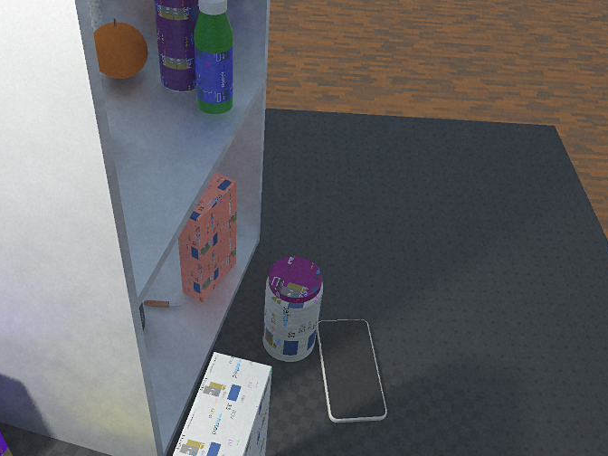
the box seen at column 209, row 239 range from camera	88 cm.
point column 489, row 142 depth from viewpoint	131 cm.
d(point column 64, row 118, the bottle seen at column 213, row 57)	32 cm.
